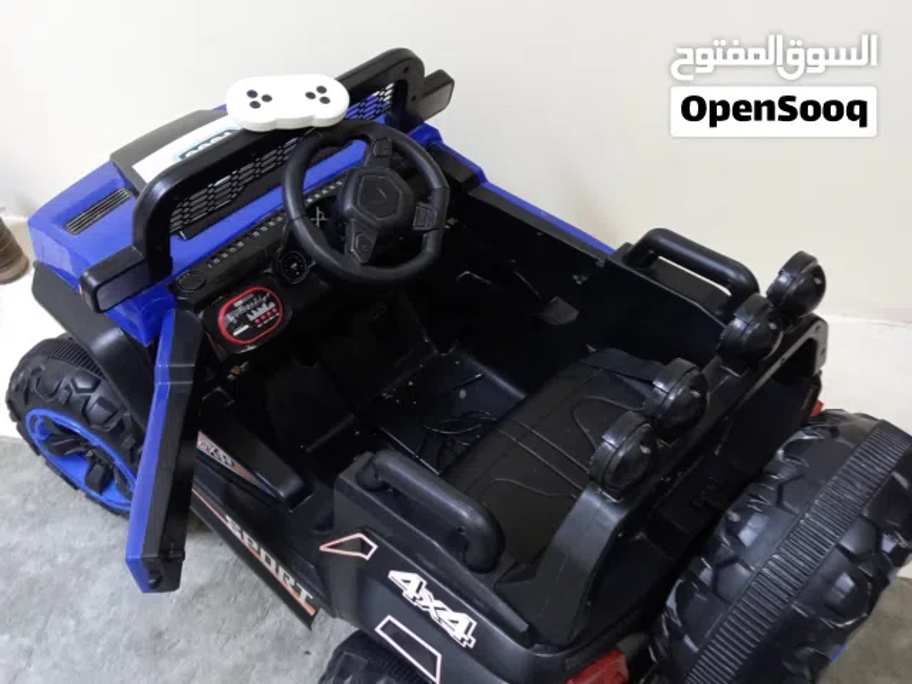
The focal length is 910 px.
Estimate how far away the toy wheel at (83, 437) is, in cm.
142.3
